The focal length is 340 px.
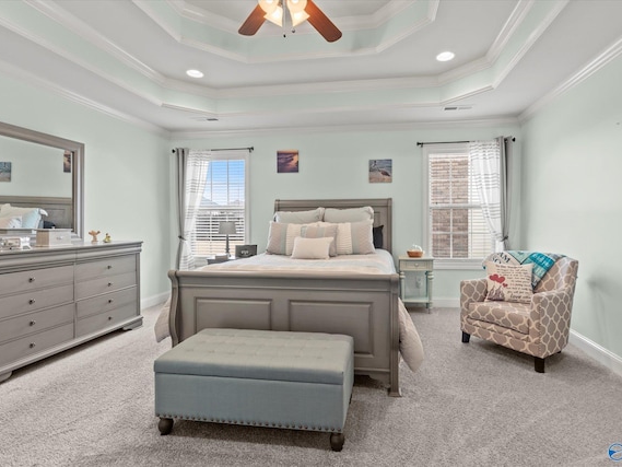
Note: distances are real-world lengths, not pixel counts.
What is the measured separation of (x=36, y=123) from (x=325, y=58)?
9.28 ft

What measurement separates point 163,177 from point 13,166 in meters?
2.07

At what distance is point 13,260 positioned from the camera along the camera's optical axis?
2.63 m

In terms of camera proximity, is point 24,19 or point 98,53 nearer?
point 24,19

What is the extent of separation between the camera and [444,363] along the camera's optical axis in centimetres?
275

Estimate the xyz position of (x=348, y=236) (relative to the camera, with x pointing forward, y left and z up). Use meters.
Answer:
(3.92, -0.43, -0.04)

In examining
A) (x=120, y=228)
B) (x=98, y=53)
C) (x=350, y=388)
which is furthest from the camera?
(x=120, y=228)

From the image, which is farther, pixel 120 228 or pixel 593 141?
pixel 120 228

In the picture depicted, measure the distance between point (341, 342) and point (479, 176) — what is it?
3479 millimetres

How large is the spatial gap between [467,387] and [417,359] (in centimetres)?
52

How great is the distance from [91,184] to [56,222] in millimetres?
628

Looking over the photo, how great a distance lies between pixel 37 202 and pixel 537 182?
5258 millimetres

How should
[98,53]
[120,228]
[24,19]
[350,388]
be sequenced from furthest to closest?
[120,228] > [98,53] > [24,19] > [350,388]

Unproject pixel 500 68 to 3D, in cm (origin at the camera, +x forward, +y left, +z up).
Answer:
(321, -182, 159)

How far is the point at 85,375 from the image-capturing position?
265 centimetres

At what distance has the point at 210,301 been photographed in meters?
2.46

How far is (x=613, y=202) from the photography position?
257 cm

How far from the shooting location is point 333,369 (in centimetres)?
168

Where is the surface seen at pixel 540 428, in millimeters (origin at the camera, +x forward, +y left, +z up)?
(1852, -1279, -1083)

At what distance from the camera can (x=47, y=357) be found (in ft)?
9.71

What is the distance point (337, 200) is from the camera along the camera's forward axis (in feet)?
15.8

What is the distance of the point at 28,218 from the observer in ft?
10.6
